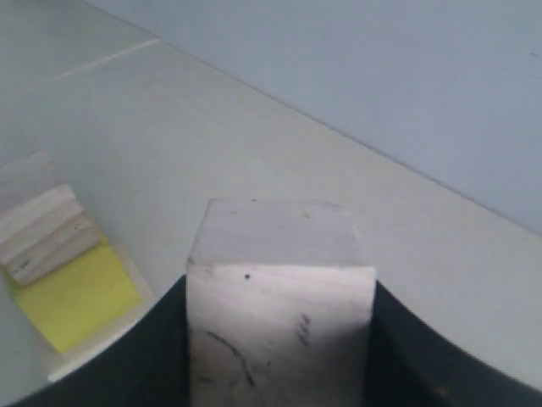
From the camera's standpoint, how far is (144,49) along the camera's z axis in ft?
2.87

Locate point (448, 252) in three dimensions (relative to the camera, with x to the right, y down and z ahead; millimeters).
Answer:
(171, 62, 403)

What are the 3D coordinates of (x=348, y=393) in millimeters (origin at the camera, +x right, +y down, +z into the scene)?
(12, 31, 63)

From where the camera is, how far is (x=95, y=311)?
27.6 centimetres

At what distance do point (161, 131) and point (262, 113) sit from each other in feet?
0.51

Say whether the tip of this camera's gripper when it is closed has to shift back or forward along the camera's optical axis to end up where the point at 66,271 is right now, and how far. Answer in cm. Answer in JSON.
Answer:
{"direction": "forward", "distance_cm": 13.0}

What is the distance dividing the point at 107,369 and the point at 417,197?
17.30 inches

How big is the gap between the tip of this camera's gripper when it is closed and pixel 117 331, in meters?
0.20

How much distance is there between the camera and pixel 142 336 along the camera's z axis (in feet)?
0.26

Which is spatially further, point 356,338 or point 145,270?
point 145,270

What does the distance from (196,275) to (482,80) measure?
35.6 cm

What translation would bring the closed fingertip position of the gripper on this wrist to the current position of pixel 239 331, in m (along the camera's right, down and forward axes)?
(-0.008, -0.004, -0.033)

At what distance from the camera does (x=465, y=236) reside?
1.361 feet

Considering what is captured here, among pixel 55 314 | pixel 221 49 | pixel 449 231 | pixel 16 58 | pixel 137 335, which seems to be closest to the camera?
pixel 137 335

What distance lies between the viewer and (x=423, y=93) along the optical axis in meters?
0.42

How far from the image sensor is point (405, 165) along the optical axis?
1.623ft

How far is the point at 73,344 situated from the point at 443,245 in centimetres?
33.0

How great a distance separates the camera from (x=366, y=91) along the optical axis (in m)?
0.48

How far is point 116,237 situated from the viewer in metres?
0.47

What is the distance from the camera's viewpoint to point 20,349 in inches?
14.80

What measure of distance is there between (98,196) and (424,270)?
39.0 centimetres

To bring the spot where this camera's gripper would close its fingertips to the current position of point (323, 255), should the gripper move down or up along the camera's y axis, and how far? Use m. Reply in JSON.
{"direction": "up", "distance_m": 0.019}

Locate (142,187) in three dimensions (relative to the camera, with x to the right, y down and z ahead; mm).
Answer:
(-161, 0, 530)

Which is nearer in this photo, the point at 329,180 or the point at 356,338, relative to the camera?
the point at 356,338

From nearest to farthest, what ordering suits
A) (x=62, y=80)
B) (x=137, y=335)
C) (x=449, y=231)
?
1. (x=137, y=335)
2. (x=449, y=231)
3. (x=62, y=80)

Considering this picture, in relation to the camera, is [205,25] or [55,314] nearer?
[55,314]
